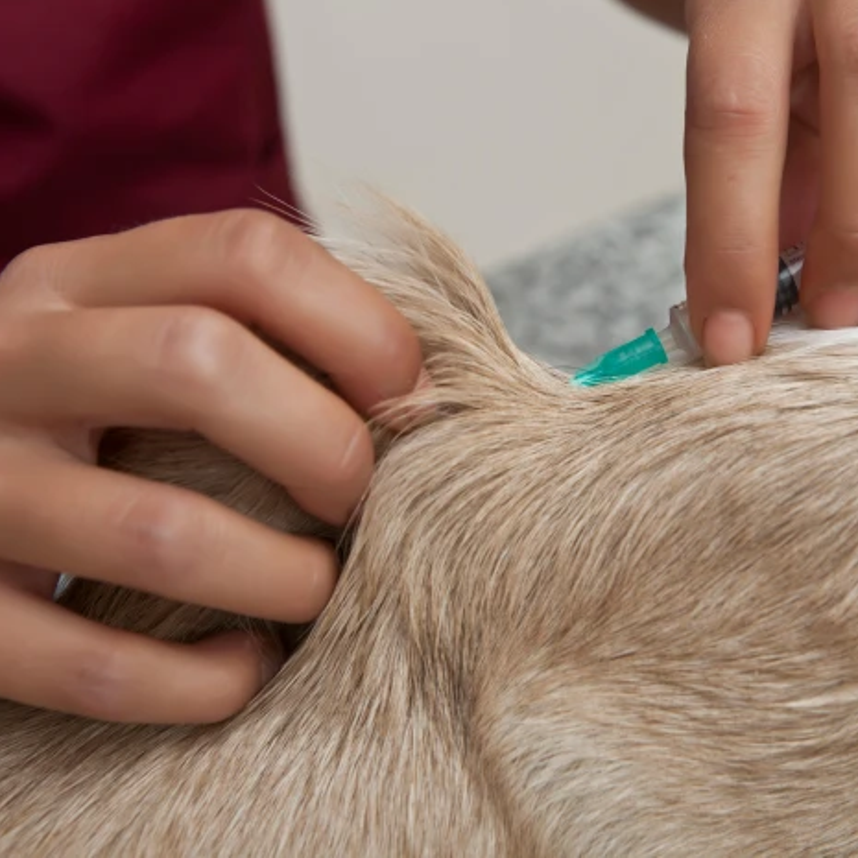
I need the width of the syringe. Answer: 0.4 in.
